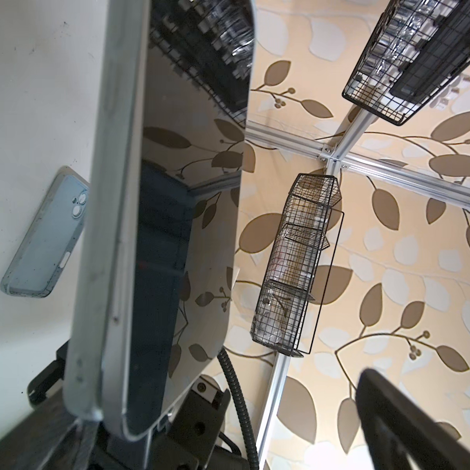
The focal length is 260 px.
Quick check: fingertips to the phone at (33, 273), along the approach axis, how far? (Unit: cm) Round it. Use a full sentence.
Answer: Only counting the approach direction, the phone at (33, 273) is forward of the fingertip plane by 21 centimeters.
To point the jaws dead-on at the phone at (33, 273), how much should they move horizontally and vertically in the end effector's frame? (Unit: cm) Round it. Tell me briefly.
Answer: Move the gripper 24 centimeters left and 10 centimeters down.
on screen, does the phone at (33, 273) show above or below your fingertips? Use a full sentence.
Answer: The phone at (33, 273) appears above the fingertips in the camera image.
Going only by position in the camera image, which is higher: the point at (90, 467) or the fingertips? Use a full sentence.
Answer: The fingertips are higher in the camera image.
